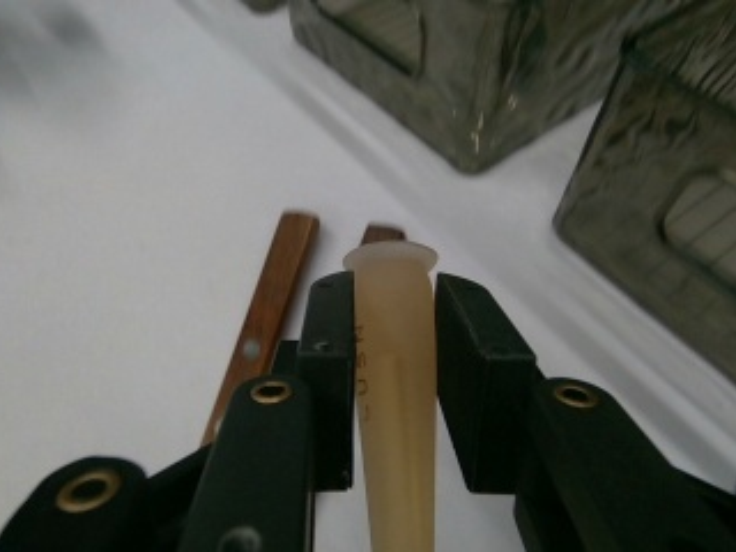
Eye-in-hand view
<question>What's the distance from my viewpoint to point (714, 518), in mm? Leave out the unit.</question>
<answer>49</answer>
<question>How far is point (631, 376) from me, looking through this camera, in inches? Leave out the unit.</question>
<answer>6.5</answer>
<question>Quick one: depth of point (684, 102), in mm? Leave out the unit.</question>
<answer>129</answer>
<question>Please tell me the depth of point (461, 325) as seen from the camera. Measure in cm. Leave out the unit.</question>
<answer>8.2</answer>
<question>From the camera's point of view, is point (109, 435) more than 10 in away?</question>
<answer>no</answer>
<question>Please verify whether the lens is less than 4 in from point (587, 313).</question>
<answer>no</answer>
